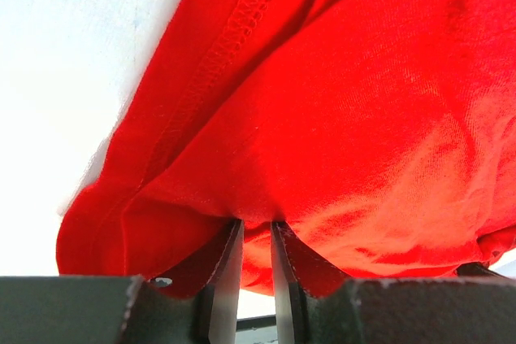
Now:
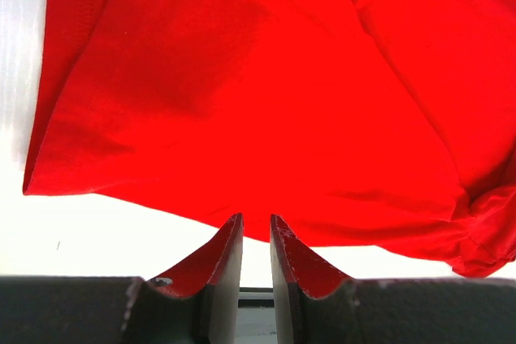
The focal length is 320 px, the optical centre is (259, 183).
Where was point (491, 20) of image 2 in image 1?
out of view
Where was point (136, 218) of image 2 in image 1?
hidden
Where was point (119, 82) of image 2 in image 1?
[213, 168]
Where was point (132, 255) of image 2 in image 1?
hidden
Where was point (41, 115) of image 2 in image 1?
[89, 202]
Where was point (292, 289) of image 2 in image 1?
on the gripper
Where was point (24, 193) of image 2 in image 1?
hidden
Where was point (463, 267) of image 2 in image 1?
hidden
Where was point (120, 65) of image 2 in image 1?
[223, 149]
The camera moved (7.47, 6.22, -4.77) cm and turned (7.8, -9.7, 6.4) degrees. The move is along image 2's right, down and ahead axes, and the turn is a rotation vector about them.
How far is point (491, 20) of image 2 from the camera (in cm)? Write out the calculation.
In image 1: out of view, so can't triangulate
Estimated depth ≈ 20.1 cm
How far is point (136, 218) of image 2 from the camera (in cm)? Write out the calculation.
In image 1: hidden, so can't triangulate
Estimated depth ≈ 23.0 cm
